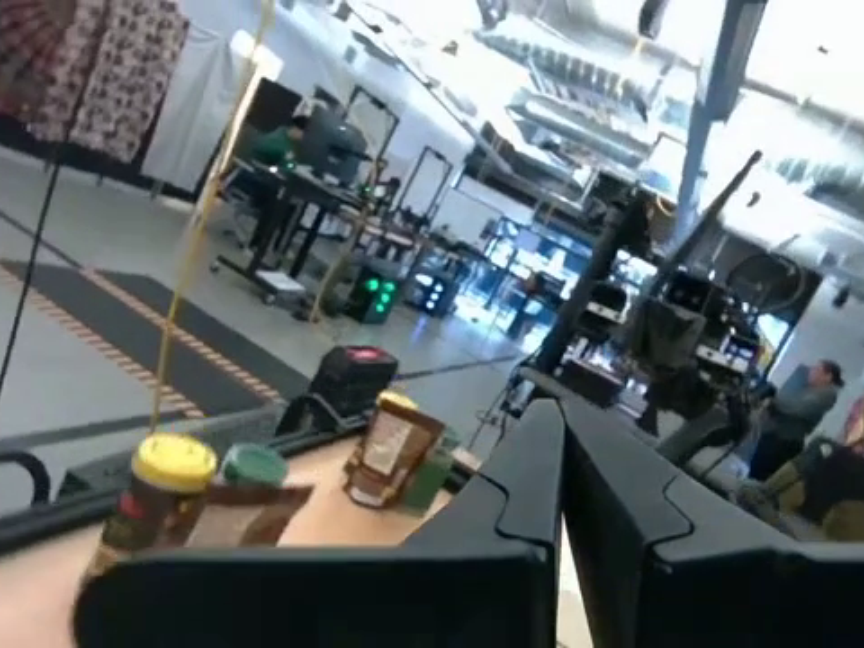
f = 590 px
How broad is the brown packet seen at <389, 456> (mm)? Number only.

69

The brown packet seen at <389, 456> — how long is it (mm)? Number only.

121

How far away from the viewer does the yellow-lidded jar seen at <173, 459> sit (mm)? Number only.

373

